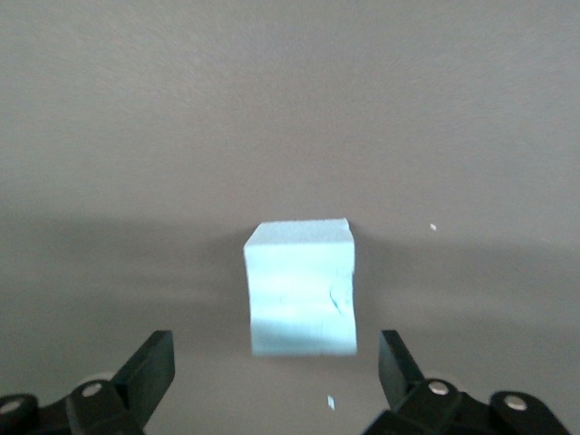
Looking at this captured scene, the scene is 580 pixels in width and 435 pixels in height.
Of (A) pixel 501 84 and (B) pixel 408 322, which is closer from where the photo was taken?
(A) pixel 501 84

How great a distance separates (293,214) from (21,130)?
0.190 meters

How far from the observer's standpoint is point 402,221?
0.232 metres

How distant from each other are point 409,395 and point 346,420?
0.188 meters

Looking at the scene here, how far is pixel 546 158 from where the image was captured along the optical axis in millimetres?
219

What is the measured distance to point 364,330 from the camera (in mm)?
248

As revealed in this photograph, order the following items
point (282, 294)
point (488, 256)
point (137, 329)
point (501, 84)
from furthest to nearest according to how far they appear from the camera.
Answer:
point (137, 329) → point (488, 256) → point (501, 84) → point (282, 294)

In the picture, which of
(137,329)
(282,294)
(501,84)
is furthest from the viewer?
(137,329)

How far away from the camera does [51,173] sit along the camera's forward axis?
0.237 metres

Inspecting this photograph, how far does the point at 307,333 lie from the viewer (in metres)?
0.185

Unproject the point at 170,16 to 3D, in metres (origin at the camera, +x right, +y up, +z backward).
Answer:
(-0.075, 0.125, -0.214)

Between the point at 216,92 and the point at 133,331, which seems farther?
the point at 133,331

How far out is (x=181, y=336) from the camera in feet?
0.836

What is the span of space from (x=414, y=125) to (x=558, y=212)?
4.35 inches

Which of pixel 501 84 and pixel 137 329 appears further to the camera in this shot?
pixel 137 329

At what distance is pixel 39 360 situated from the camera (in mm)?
264

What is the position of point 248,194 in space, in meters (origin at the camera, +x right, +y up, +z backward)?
(-0.029, 0.016, -0.233)

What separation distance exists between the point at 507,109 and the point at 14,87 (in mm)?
315

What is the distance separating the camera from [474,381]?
0.251 meters

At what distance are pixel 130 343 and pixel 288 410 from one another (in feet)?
0.421

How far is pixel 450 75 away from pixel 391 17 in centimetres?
5.0

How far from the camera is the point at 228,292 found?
0.247m

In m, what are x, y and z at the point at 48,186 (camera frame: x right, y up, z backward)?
(-0.167, 0.022, -0.238)
